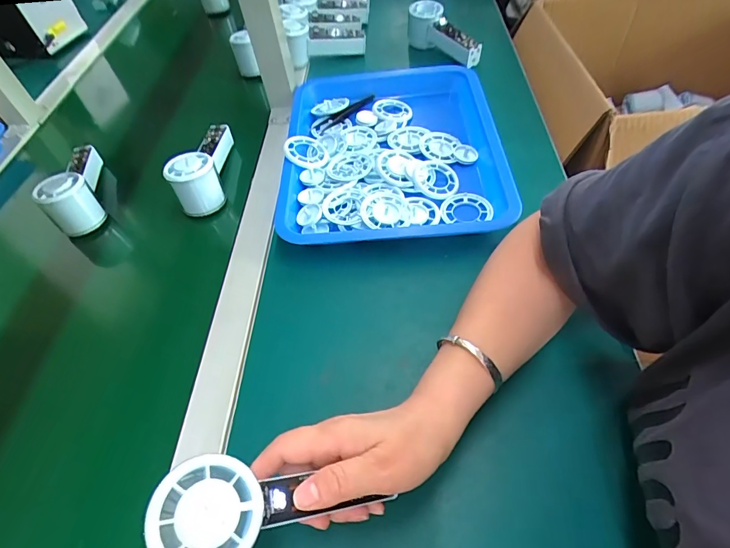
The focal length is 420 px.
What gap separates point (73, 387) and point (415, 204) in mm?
951

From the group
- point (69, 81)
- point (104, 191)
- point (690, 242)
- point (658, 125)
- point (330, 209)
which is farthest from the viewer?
point (69, 81)

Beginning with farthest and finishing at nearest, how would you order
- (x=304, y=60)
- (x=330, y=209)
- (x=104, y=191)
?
(x=304, y=60)
(x=104, y=191)
(x=330, y=209)

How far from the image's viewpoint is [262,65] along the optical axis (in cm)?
57.4

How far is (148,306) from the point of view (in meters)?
1.029

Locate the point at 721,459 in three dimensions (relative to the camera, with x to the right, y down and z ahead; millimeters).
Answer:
(173, 90, 205)

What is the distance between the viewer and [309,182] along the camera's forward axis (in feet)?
1.672

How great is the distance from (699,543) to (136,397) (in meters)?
1.144

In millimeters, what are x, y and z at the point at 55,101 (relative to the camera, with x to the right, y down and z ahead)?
(-613, -342, 835)

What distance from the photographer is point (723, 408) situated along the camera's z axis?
213 mm

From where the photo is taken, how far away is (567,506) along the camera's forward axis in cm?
31.1

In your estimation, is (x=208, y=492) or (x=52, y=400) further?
(x=52, y=400)

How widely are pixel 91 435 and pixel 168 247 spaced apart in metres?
0.488

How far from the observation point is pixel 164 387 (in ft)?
3.556

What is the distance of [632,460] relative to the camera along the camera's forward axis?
0.281m

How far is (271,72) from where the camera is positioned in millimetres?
577

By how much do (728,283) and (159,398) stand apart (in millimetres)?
1162

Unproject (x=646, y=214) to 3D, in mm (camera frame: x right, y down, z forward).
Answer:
(164, -34, 245)

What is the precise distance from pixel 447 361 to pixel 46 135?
0.759m

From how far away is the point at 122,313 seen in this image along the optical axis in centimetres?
101.2

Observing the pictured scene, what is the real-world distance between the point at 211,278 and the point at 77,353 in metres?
0.338

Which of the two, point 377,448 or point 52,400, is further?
point 52,400

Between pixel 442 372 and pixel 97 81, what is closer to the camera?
pixel 442 372
